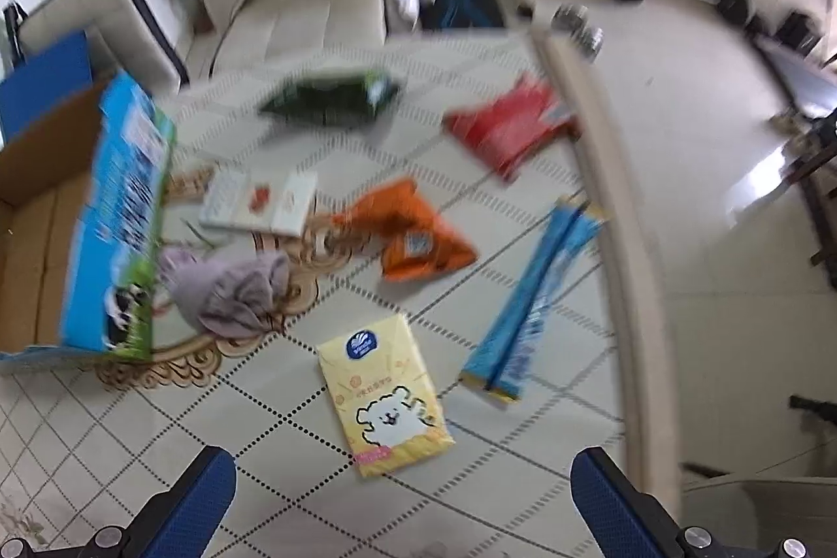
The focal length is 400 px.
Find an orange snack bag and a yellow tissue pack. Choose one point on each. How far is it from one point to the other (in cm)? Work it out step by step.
Orange snack bag: at (425, 246), depth ≈ 30.5 cm
Yellow tissue pack: at (381, 391), depth ≈ 29.6 cm
Gap in the image plane ≈ 11.5 cm
Depth gap = 30.5 - 29.6 = 0.9 cm
Straight-line distance = √(gap in the image plane² + depth gap²) = √(11.5² + 0.9²) = 11.5 cm
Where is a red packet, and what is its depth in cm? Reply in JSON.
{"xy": [520, 122], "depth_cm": 30.4}
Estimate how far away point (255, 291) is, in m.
0.306
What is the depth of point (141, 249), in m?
0.310
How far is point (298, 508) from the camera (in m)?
0.297
